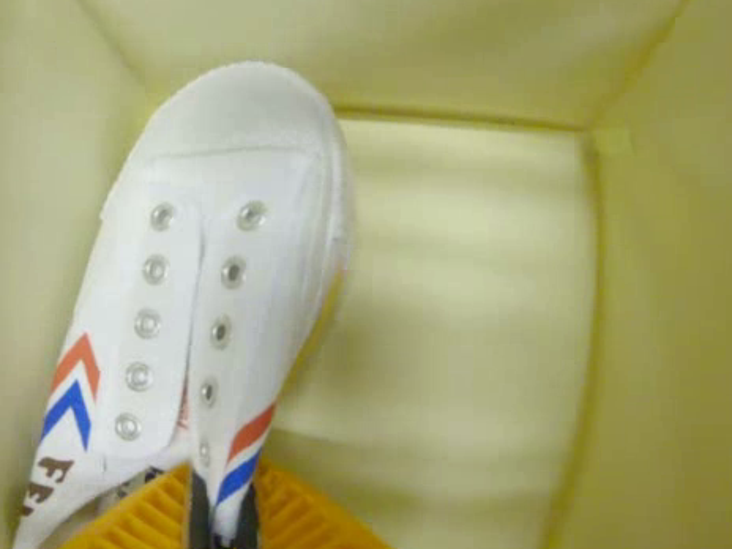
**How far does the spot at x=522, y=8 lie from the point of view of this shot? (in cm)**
Around 13.9 cm.

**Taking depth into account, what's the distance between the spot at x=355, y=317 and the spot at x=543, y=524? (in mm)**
That's roughly 124 mm.

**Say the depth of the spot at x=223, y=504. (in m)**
I'd say 0.112 m.

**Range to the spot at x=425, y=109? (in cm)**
I'd say 20.3 cm.

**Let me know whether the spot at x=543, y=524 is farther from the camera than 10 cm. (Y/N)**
Y

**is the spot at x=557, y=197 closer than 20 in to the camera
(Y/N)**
Y

